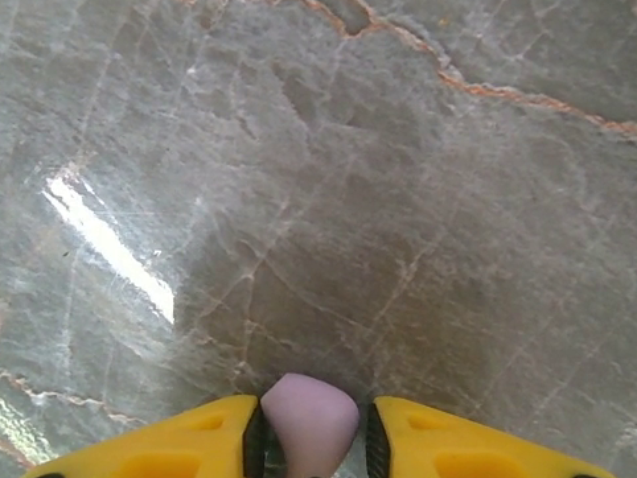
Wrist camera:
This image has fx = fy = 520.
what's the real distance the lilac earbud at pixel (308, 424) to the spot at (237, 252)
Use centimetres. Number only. 3.1
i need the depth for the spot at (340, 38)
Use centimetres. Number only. 7.7
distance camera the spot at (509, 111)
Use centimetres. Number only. 7.8
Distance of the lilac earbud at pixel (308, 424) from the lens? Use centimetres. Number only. 8.6
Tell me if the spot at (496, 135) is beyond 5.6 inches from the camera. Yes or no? No.
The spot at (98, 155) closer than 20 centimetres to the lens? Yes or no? Yes.
